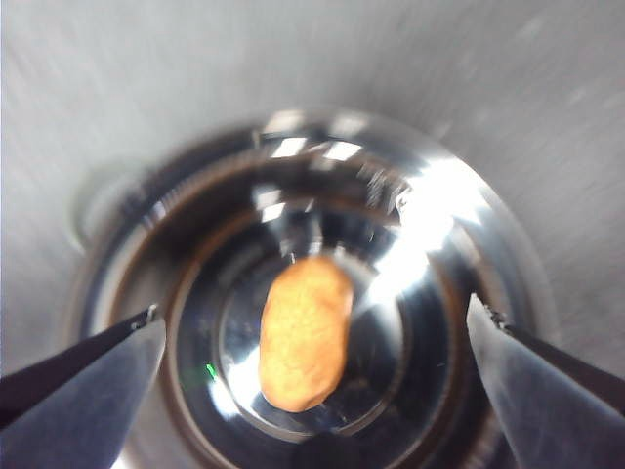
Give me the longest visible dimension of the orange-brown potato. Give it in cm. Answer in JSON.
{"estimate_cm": 9.0}
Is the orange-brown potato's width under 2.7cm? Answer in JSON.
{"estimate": false}
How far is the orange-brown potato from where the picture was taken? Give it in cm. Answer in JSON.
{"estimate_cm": 24.2}
